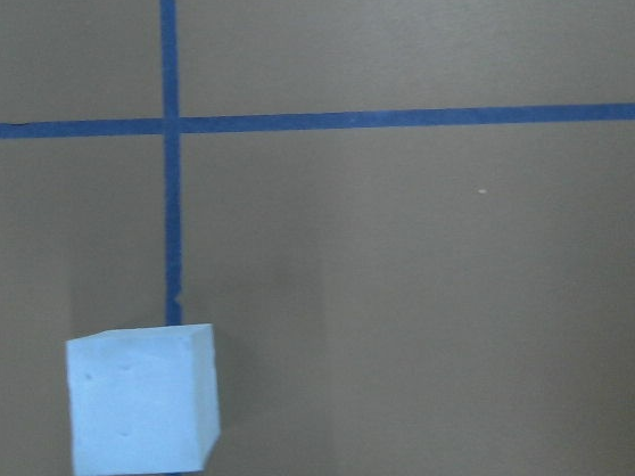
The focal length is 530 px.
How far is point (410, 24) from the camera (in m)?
0.313
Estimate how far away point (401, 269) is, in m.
0.299
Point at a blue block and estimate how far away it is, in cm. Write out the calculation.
Pixel: (142, 388)
Endpoints: (139, 329), (148, 472)
Apparent span = sqrt((148 - 139)^2 + (472 - 329)^2) = 143 px
Actual span: about 6.3 cm
Depth = focal length * actual span / apparent span = 530 * 6.3 / 143 = 23.3 cm
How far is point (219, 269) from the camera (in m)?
0.304
